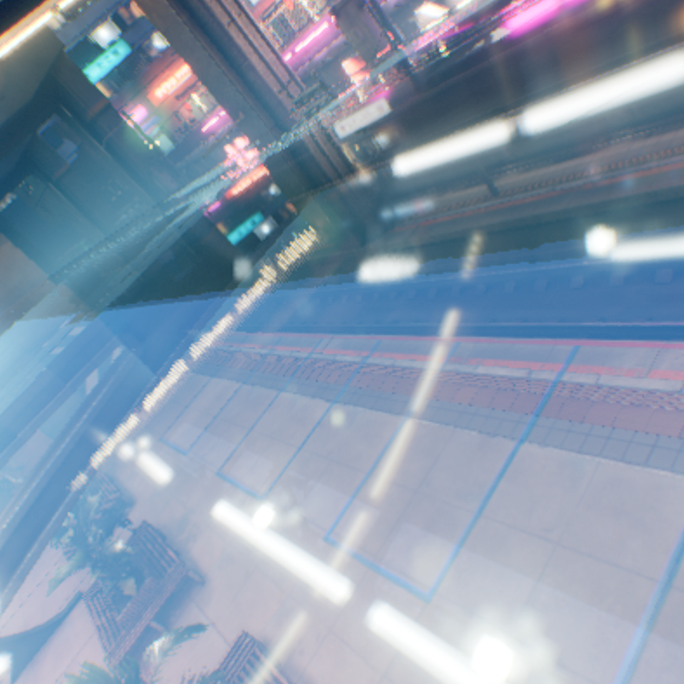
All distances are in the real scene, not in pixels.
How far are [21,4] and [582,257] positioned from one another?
17.0 metres

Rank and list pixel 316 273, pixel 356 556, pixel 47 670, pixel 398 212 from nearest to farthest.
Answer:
pixel 356 556 < pixel 47 670 < pixel 398 212 < pixel 316 273

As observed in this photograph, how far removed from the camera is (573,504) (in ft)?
28.7

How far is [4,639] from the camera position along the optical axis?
1505 cm

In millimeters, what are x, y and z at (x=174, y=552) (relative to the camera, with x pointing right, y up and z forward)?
(-4264, -5351, 13604)

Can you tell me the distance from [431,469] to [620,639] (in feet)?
14.8

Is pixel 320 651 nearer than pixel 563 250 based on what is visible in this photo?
Yes

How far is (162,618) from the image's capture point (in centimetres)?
1293

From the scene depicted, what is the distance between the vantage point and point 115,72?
152ft

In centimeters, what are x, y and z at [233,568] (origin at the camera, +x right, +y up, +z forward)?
(-258, -534, 1274)

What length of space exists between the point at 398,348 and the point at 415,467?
4449mm

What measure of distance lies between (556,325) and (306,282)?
1512 centimetres

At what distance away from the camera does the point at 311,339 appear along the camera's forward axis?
1906 cm

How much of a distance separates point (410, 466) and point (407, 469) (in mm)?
101

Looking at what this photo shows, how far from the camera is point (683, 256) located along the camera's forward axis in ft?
40.9

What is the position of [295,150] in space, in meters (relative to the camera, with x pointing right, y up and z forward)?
(-0.35, 1.40, 4.10)

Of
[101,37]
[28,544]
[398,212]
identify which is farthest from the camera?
[101,37]

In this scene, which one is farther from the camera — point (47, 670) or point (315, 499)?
point (47, 670)

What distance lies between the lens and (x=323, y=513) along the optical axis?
12.2 metres

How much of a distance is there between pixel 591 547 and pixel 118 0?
54004 mm

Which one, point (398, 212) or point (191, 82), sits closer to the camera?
point (398, 212)

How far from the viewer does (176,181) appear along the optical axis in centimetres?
2922

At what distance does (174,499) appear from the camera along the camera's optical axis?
1703cm
